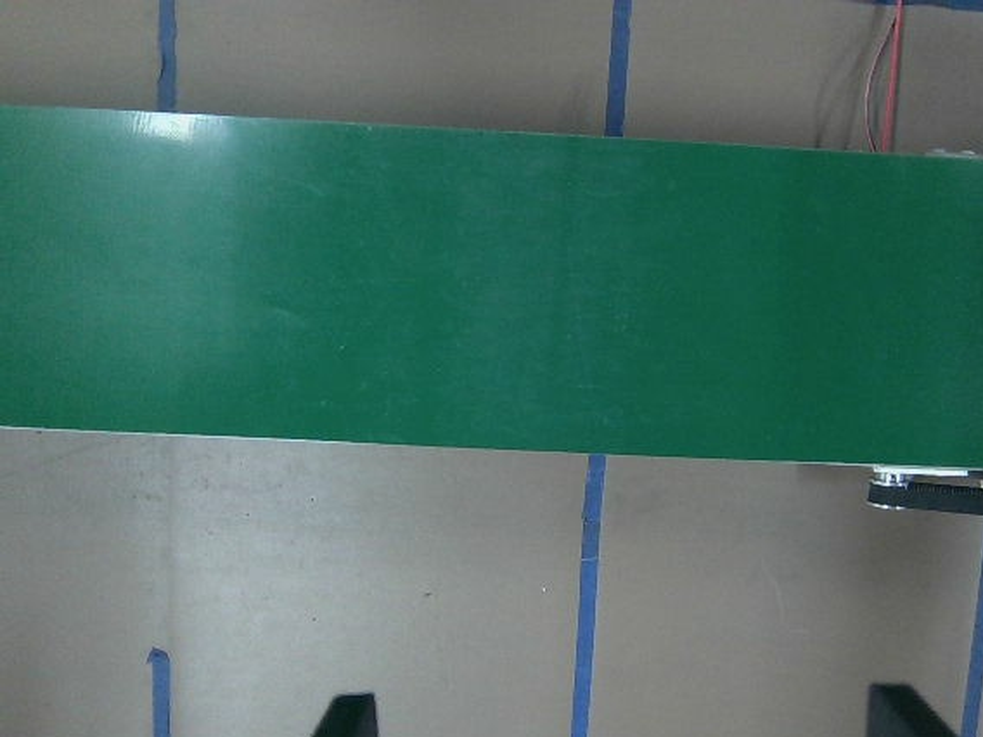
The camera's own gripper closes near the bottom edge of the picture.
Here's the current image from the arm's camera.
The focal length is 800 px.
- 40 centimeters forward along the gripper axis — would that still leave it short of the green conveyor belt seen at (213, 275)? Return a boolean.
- False
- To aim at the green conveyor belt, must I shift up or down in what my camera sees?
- Up
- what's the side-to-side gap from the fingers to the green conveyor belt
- Left by 17.2 centimeters
